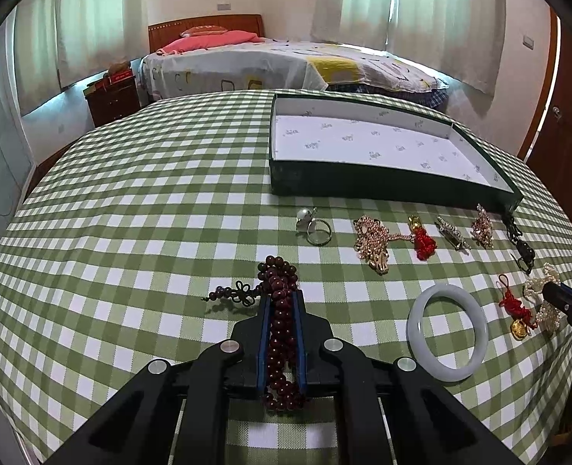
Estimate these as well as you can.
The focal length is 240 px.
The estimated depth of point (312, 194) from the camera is 20.2 cm.
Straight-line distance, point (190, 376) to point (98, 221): 20.4 cm.
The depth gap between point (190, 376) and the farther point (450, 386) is 4.1 cm.
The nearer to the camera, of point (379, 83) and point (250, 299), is point (250, 299).
